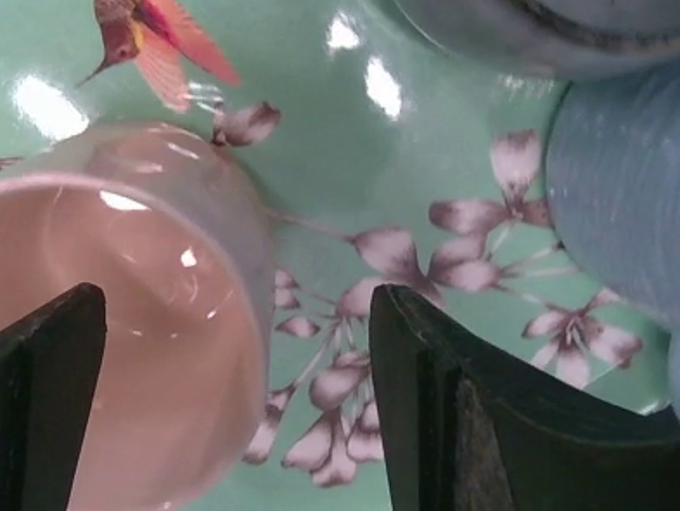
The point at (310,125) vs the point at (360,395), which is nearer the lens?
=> the point at (310,125)
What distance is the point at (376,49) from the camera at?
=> approximately 21.5 cm
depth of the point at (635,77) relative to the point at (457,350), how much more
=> approximately 8.7 cm
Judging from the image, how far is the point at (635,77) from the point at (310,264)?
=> approximately 11.5 cm
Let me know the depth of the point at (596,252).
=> approximately 20.8 cm
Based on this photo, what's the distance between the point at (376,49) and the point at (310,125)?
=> approximately 3.2 cm
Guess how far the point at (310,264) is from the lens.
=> approximately 23.8 cm
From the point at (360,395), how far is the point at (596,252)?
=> approximately 10.0 cm
